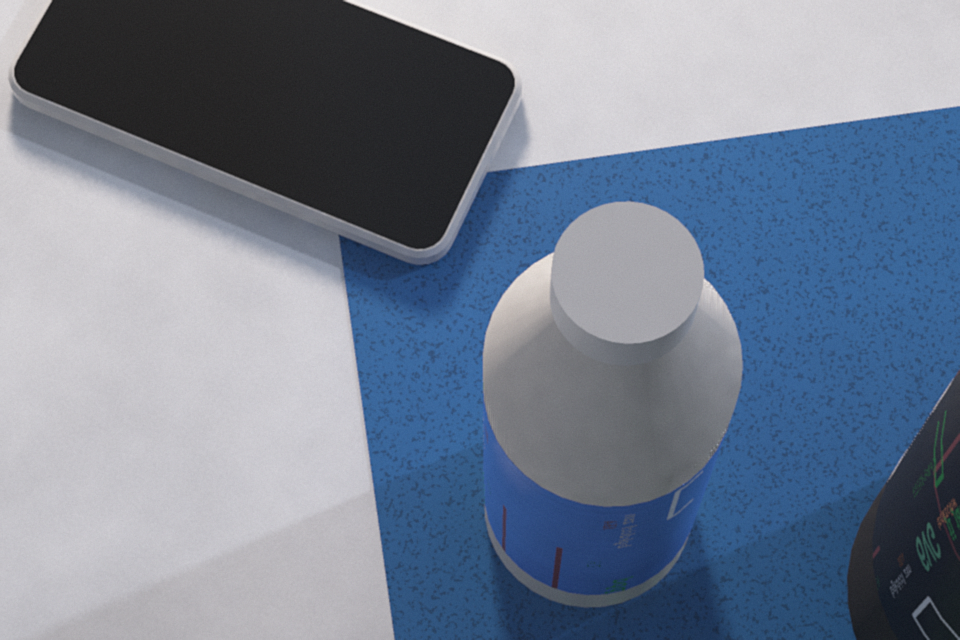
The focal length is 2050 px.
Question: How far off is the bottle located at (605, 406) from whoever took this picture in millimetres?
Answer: Its depth is about 424 millimeters.

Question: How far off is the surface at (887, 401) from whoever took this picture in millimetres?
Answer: Its depth is about 574 millimeters.

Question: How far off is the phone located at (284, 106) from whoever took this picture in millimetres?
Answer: Its depth is about 598 millimeters.

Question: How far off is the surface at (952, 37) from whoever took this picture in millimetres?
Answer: Its depth is about 615 millimeters.

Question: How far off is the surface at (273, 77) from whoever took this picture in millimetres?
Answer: Its depth is about 601 millimeters.

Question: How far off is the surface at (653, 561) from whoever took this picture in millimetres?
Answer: Its depth is about 522 millimeters.

